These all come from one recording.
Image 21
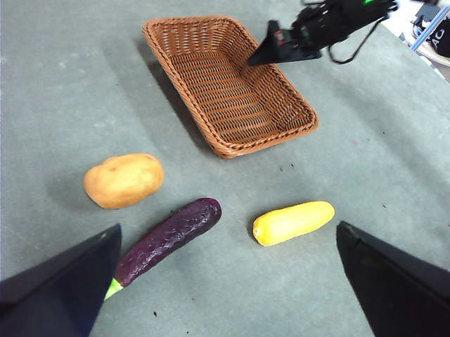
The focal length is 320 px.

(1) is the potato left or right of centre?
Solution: Left.
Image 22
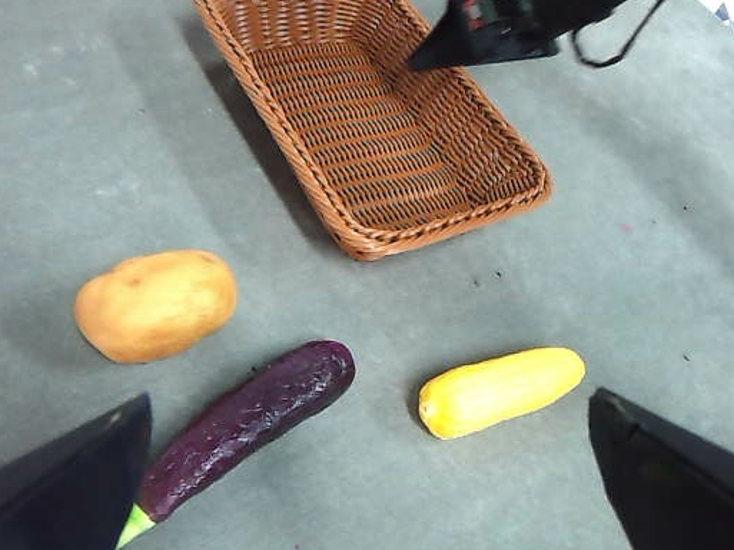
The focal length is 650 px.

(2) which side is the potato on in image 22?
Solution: Left.
